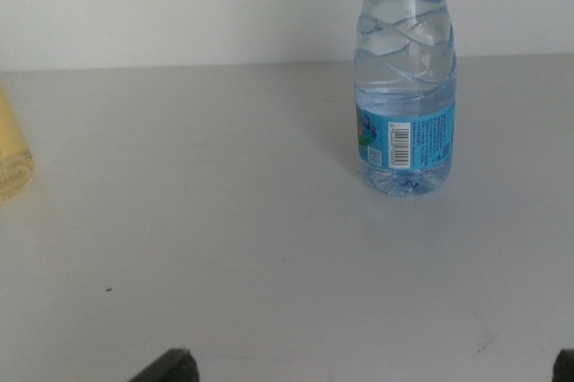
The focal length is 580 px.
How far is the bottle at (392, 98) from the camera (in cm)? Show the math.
Physical size ≈ 6.3 cm
Edge pixels: (356, 98), (454, 98)
Size in the image = 454 - 356 = 98 px
Distance = focal length * physical size / size in the image = 580 * 6.3 / 98 = 37.3 cm
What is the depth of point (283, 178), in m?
0.438
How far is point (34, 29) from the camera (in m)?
0.604
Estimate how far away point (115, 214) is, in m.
0.409
